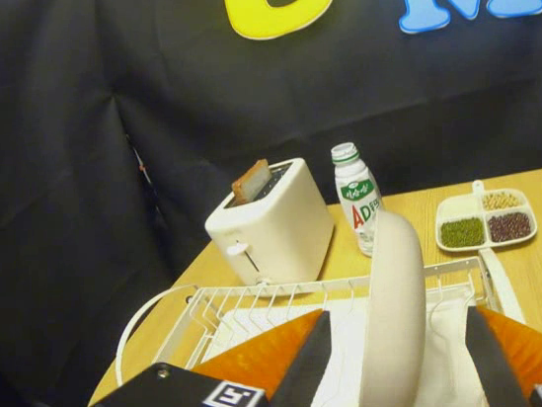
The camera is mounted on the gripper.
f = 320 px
Query: Which sits closer to the camera, the white toaster near [271, 224] or point [197, 315], in this frame?
A: the white toaster near [271, 224]
B: point [197, 315]
Result: A
Query: Measure the straight-line distance from the white toaster near [271, 224] to the small drink bottle near [357, 198].
A: 5.5 centimeters
B: 12.1 centimeters
Result: B
Query: Tell me the distance from the viewpoint to the small drink bottle near [357, 198].
A: 42.0 centimeters
B: 116.4 centimeters
C: 69.9 centimeters
Result: A
Query: I'd like to know which is nearer the camera: point [464, 291] or point [293, 23].
A: point [293, 23]
B: point [464, 291]
Result: B
Query: How far away from the viewer does point [169, 120] sit?
A: 45.9 centimeters
B: 88.8 centimeters
Result: B
Query: Could you estimate how far point [396, 58] is from the camera?
A: 32.1 centimeters
B: 107.0 centimeters
C: 58.6 centimeters
D: 17.6 centimeters
Result: C
